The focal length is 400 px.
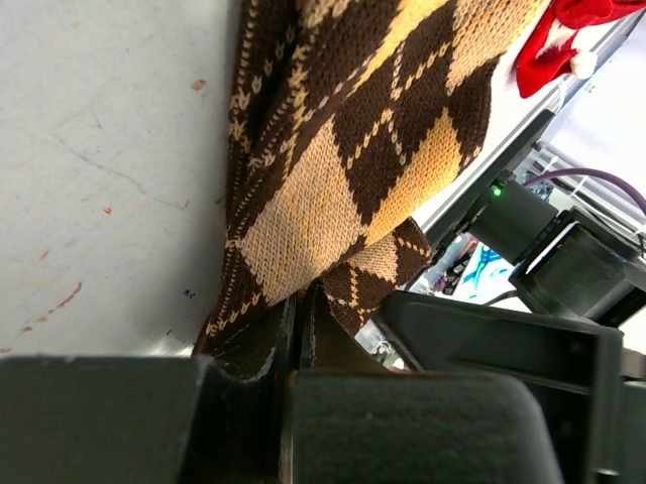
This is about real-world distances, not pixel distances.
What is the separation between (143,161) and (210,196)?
2.2 cm

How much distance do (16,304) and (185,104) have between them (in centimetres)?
4.7

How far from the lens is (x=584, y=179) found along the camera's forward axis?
622mm

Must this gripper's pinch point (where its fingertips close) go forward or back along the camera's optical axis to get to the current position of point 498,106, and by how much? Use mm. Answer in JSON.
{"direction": "forward", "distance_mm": 81}

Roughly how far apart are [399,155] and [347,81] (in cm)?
3.5

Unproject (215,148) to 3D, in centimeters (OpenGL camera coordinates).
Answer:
(-2.2, 2.0, -8.1)

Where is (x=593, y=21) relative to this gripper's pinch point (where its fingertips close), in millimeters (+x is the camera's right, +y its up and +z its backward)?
(138, 126, -41)

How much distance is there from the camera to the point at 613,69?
1.615 ft

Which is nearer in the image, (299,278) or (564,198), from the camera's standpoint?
(299,278)

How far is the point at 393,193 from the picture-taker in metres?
0.112

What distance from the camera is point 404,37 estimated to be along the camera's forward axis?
0.282 feet

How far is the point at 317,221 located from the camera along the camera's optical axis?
0.347ft

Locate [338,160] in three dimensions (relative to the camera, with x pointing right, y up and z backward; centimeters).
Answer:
(0.4, 2.1, -10.1)

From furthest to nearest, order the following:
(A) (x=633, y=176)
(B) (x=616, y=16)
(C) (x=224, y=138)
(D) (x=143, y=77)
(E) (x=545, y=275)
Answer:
1. (A) (x=633, y=176)
2. (E) (x=545, y=275)
3. (B) (x=616, y=16)
4. (C) (x=224, y=138)
5. (D) (x=143, y=77)

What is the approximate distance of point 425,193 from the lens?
0.372 feet

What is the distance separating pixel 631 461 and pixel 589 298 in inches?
7.58

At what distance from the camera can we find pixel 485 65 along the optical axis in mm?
103

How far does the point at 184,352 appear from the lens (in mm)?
136

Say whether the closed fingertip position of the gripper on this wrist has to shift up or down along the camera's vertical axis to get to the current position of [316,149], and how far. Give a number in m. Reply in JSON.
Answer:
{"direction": "up", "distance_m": 0.041}

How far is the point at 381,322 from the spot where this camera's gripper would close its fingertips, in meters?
0.040

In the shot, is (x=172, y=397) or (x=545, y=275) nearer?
(x=172, y=397)

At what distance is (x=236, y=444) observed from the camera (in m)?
0.051

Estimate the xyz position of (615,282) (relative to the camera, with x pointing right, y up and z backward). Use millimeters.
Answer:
(223, -29, -297)

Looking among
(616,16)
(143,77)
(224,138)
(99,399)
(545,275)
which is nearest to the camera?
(99,399)

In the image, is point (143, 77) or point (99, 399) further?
point (143, 77)

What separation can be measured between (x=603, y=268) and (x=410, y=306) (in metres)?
0.219

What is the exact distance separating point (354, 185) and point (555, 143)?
0.668 metres
